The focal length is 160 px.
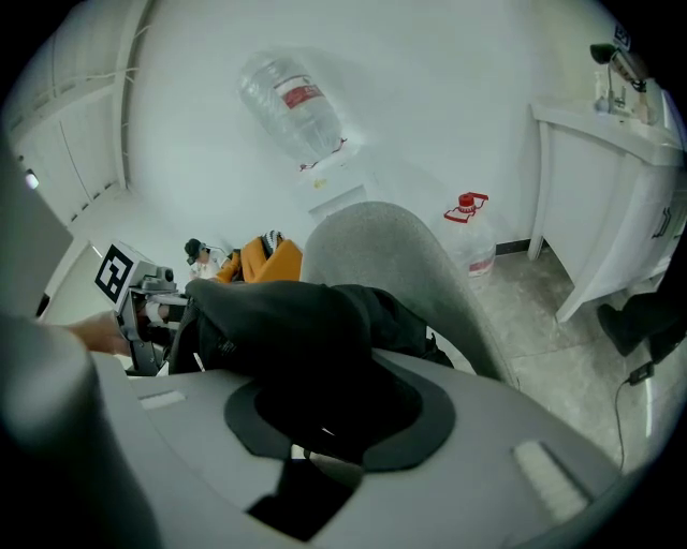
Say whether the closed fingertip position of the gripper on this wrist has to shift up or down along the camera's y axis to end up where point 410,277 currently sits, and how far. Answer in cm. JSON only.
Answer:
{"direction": "up", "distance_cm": 4.2}

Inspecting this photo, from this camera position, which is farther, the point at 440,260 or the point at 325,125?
the point at 325,125

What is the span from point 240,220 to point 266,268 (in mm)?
598

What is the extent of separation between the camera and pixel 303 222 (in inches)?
44.48

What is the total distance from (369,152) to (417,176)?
0.241m

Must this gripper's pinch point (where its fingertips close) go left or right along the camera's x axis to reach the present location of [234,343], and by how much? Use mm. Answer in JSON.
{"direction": "left", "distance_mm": 43}

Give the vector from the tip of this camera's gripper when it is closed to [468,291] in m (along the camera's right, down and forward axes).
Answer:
(0.205, -0.022, 0.111)

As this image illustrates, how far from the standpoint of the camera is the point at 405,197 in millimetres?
744

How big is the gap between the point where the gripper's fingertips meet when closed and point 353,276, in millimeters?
258

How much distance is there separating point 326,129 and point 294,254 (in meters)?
0.969

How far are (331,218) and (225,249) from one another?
6.385ft

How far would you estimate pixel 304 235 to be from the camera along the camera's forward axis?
1.222 metres

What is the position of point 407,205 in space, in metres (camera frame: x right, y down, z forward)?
(0.333, -0.337, 0.769)

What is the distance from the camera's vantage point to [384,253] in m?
0.295

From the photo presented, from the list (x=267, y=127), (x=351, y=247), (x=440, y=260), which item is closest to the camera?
(x=440, y=260)

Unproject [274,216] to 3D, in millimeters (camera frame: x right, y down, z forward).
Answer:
(-513, -417, 1147)

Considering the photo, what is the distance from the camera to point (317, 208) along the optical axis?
0.615m

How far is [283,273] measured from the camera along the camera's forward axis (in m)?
1.192

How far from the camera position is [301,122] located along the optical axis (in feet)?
1.491

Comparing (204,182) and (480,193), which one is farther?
(204,182)

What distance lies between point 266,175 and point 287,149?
1.498ft

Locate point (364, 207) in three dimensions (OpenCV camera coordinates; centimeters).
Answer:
(4.0, -11.5, 28.3)

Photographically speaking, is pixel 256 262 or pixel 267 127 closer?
pixel 267 127

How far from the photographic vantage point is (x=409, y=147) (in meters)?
0.573

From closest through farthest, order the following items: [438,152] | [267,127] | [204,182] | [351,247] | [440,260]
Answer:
[440,260] → [351,247] → [267,127] → [438,152] → [204,182]

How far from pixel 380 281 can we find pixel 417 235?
0.421 feet

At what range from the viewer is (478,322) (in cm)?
20.2
